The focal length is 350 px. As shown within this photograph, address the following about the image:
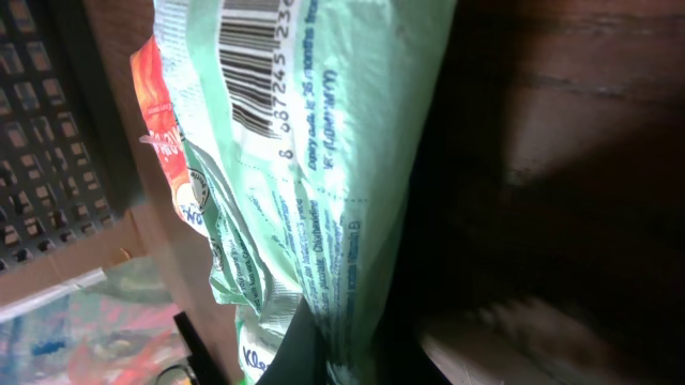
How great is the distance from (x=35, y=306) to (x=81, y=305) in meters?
0.087

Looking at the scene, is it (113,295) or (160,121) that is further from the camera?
(113,295)

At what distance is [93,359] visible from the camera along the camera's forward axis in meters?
0.905

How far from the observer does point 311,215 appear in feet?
0.207

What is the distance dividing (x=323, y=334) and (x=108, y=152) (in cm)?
45.1

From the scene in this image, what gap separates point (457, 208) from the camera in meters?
0.067

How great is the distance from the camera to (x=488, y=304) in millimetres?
69

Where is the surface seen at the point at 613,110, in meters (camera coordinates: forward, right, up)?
(0.042, 0.034, 0.010)

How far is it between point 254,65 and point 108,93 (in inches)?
16.88

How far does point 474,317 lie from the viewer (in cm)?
7.4

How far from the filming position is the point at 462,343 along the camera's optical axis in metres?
0.077

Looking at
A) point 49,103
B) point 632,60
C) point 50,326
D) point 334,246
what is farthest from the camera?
point 50,326

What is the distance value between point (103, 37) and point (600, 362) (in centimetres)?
39.2

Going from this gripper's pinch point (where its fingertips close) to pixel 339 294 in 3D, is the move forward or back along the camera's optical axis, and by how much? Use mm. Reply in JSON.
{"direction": "back", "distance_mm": 28}

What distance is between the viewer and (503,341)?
6.9 centimetres

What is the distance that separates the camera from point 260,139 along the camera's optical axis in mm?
67

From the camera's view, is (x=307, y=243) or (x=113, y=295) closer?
(x=307, y=243)

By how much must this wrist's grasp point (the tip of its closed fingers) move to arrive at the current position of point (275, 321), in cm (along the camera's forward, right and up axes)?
(1.0, -1.9, -0.5)

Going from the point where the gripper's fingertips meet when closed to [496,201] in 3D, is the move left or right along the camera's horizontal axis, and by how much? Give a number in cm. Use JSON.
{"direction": "right", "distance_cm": 2.7}

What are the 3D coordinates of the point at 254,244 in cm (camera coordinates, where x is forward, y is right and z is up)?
(9.6, -2.4, -1.5)

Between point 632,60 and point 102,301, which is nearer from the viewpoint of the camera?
point 632,60

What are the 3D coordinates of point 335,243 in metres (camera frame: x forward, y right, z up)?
(0.062, -0.001, -0.009)

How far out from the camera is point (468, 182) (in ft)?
0.207

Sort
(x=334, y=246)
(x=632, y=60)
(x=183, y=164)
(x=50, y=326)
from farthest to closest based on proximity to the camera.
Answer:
(x=50, y=326) → (x=183, y=164) → (x=334, y=246) → (x=632, y=60)

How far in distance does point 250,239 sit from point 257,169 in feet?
0.103

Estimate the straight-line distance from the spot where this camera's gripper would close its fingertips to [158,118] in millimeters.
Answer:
85

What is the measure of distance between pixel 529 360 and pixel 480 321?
11 millimetres
